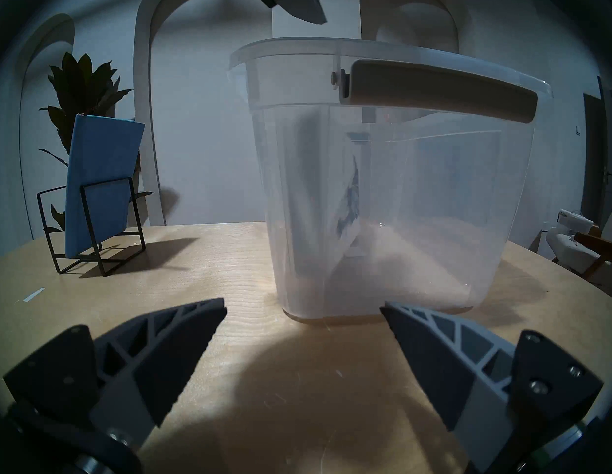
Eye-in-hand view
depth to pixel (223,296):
28.1 cm.
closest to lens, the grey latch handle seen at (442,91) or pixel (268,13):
The grey latch handle seen at (442,91).
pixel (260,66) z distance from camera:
14.2 cm.
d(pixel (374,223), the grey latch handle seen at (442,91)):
10.1 cm.
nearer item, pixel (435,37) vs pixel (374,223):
Pixel (374,223).
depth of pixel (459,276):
21.5 cm.
